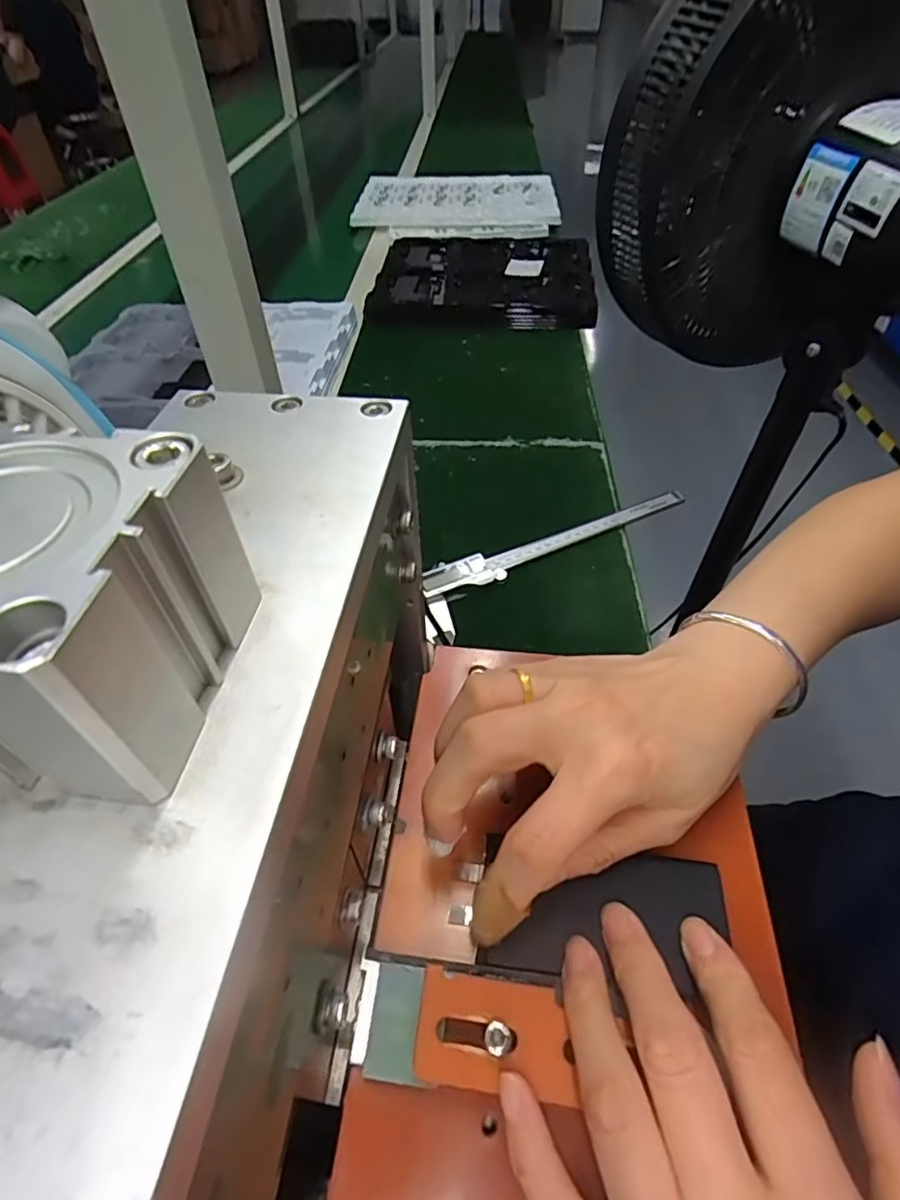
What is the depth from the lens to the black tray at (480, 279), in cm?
87.4
